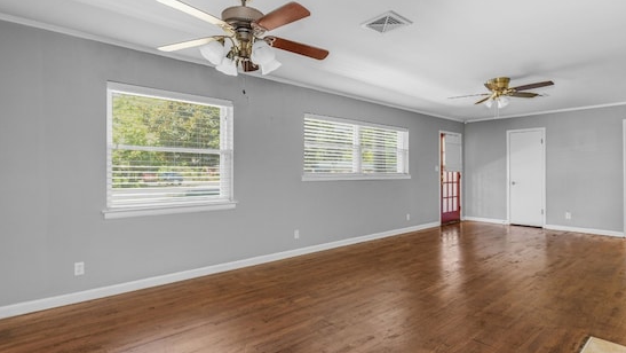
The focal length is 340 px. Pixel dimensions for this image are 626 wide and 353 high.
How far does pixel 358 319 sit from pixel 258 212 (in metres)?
2.16

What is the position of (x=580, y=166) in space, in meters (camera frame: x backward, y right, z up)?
(-6.89, 5.44, 0.20)

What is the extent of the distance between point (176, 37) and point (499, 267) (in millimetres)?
4669

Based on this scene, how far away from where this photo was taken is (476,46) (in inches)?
138

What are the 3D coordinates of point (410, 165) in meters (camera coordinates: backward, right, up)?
(-7.10, 2.02, 0.23)

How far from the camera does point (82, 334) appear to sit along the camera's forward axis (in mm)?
2751

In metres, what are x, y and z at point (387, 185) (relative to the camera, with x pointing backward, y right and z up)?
(-6.60, 1.43, -0.16)

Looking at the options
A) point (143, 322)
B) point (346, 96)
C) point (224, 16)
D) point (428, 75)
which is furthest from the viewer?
point (346, 96)

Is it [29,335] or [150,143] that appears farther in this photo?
[150,143]

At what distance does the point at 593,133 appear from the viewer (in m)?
6.71

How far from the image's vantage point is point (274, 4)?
2.62m

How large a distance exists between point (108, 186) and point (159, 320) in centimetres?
147

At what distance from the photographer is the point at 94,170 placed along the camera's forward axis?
11.3 feet

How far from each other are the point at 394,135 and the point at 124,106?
16.1 ft

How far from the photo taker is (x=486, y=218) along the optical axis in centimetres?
826

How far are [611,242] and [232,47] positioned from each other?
7.01 m

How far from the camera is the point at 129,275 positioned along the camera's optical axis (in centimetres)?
367

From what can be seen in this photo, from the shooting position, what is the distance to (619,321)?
113 inches

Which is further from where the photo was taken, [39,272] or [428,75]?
[428,75]

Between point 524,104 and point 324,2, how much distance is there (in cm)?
559

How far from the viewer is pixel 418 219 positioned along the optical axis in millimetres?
7302

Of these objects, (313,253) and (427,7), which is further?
(313,253)

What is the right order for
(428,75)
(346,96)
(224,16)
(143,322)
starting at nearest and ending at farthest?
1. (224,16)
2. (143,322)
3. (428,75)
4. (346,96)
